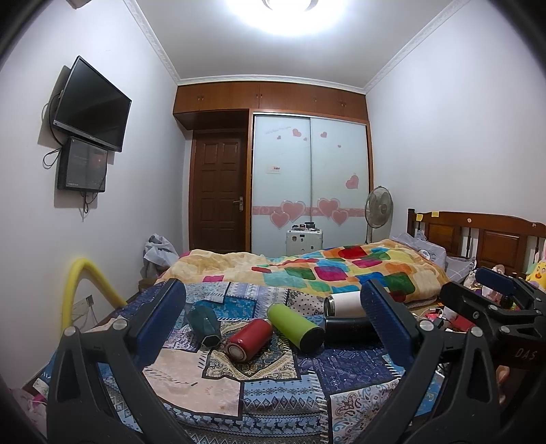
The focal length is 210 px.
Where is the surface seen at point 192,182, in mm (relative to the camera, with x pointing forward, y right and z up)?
(2901, -1195, 555)

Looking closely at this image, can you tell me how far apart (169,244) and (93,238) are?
0.877 m

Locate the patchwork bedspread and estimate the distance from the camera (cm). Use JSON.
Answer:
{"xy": [273, 383], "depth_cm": 28.0}

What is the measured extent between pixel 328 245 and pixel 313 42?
2285 millimetres

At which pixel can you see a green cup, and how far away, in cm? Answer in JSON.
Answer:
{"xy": [294, 327], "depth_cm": 40.5}

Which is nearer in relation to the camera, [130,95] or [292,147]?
[130,95]

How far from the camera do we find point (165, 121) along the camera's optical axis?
2.050m

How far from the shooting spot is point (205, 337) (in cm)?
37.8

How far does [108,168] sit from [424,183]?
2.552 m

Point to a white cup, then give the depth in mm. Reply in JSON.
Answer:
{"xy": [345, 303], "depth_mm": 483}

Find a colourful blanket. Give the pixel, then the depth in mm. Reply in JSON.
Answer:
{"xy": [334, 270], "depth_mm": 1052}

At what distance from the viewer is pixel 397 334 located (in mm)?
70

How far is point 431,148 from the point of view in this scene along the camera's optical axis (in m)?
1.326

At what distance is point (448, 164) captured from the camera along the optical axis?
114.8 centimetres

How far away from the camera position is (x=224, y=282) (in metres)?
0.796

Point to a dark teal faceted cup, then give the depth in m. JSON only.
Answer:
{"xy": [204, 324], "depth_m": 0.402}

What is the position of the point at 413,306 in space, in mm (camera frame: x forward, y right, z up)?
(821, 703, -434)

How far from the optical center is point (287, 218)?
242.9 cm

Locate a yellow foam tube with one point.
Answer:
(71,285)

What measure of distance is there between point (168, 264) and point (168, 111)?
179.3cm

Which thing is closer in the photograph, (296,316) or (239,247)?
(296,316)

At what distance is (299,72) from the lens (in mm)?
2145

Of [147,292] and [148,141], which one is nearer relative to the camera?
[147,292]
